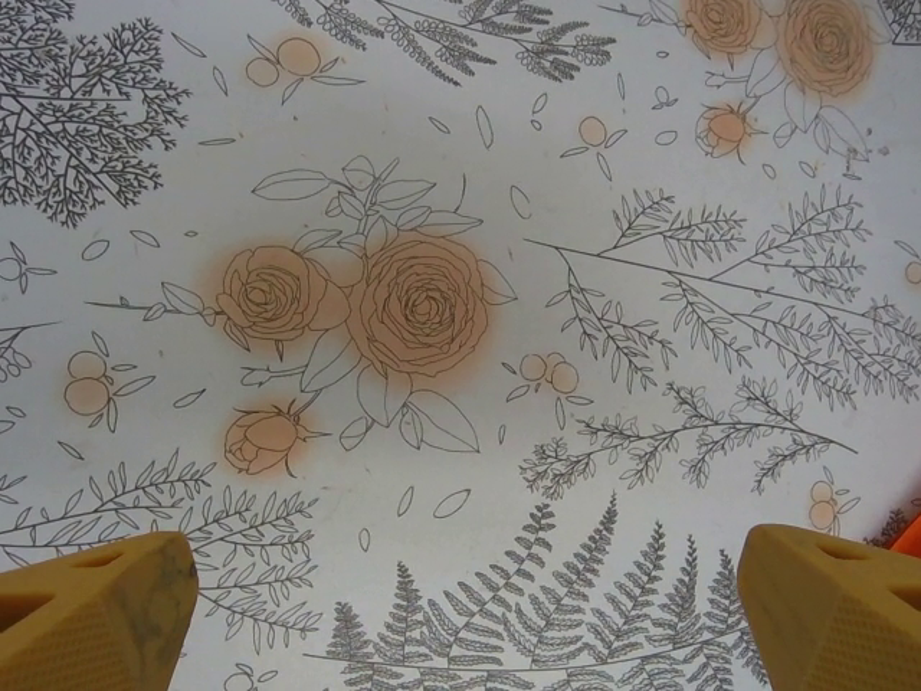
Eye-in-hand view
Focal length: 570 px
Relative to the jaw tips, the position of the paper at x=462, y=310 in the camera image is higher.
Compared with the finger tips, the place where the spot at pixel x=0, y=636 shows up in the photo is lower.
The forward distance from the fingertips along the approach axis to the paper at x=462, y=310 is 9 centimetres.
